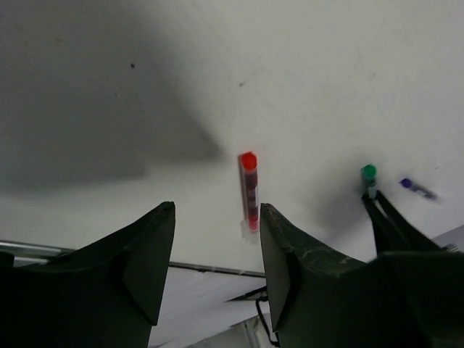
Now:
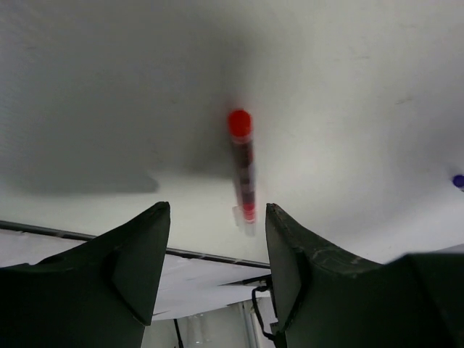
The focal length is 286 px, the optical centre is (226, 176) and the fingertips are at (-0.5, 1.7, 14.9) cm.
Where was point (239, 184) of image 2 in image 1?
[246, 202]
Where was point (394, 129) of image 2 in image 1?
[348, 153]
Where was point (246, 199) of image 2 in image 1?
[251, 213]
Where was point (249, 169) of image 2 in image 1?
[255, 190]
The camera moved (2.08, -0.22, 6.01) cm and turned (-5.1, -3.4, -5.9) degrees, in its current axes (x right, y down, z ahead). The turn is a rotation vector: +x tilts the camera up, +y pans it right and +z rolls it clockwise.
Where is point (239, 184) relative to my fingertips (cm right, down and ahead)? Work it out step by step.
Same point in image 1: (246, 202)
Lens distortion: small
Corrected for the turn = (246, 202) rotated by (5.1, 3.4, 5.9) degrees = (262, 179)
Shift in x = 262 - 239 = 23 px
Pixels from centre = 262 - 226 = 36 px
Depth = (focal length * move right - pixels from centre * move ahead) / shift = (286 * 2.08 - 36 * 6.01) / 23 = (594.88 - 216.36) / 23 = 378.52 / 23 = 16.5 cm
Right of the camera = (x - centre x) * depth / focal length = (239 - 226) * 16.5 / 286 = 0.8 cm
Down from the camera = (y - centre y) * depth / focal length = (184 - 176) * 16.5 / 286 = 0.5 cm
Offset = (right, down, depth) - fingertips = (0.8, 0.5, 16.5) - (-0.5, 1.7, 14.9) = (1.3, -1.2, 1.6) cm
Would closing now pinch that exact spot? no
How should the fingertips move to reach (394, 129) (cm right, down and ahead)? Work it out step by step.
Same point in image 1: (348, 153)
Lens distortion: small
Corrected for the turn = (348, 153) rotated by (5.1, 3.4, 5.9) degrees = (373, 140)
Shift in x = 373 - 394 = -21 px
Pixels from centre = 373 - 226 = 147 px
Depth = (focal length * move right - pixels from centre * move ahead) / shift = (286 * 2.08 - 147 * 6.01) / (-21) = (594.88 - 883.47) / (-21) = -288.59 / (-21) = 13.7 cm
Right of the camera = (x - centre x) * depth / focal length = (394 - 226) * 13.7 / 286 = 8.0 cm
Down from the camera = (y - centre y) * depth / focal length = (129 - 176) * 13.7 / 286 = -2.3 cm
Offset = (right, down, depth) - fingertips = (8.0, -2.3, 13.7) - (-0.5, 1.7, 14.9) = (8.5, -4.0, -1.2) cm
Would closing now pinch that exact spot? no
